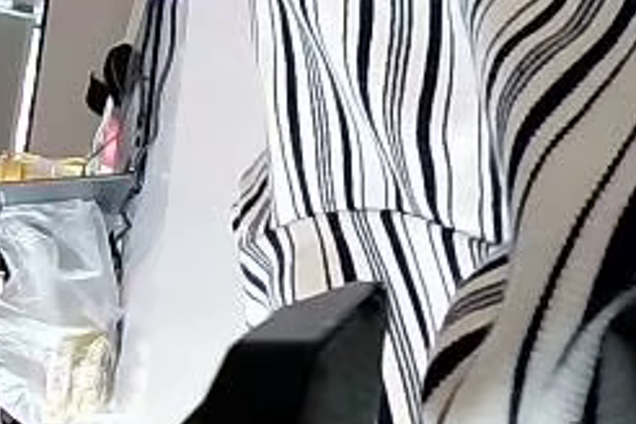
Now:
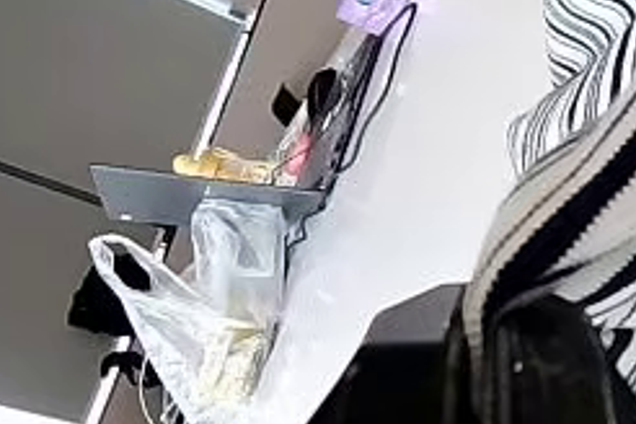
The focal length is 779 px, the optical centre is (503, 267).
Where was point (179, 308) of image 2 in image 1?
[4, 329]
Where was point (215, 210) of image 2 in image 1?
[20, 217]
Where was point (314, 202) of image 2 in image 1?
[128, 187]
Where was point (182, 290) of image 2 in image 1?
[2, 309]
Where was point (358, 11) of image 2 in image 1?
out of view
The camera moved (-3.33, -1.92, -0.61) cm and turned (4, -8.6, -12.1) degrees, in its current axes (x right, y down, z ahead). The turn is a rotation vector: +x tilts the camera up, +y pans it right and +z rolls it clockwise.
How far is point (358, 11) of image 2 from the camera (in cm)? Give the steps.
In image 1: out of view, so can't triangulate
Estimated depth ≈ 88.1 cm
